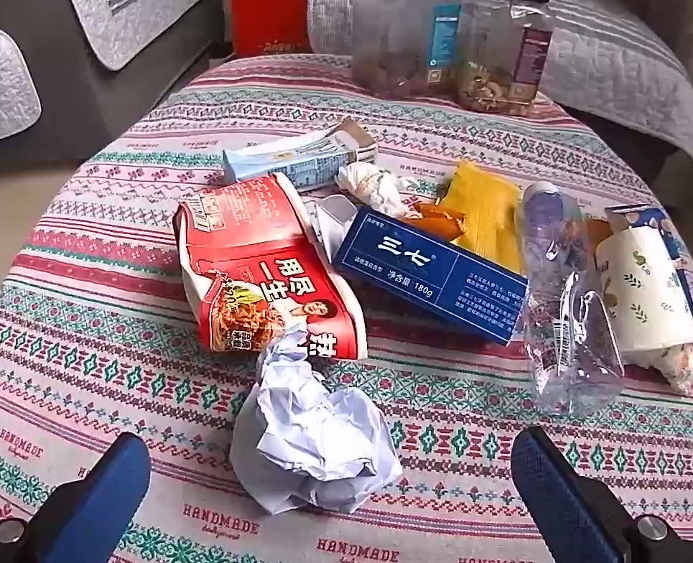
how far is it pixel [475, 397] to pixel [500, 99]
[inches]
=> 14.2 inches
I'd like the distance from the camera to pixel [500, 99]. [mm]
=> 454 millimetres
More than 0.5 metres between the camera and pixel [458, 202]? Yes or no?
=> No
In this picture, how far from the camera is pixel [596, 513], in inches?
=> 2.6 inches
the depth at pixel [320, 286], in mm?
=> 253 millimetres
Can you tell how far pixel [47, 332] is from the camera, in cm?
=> 26.4 centimetres
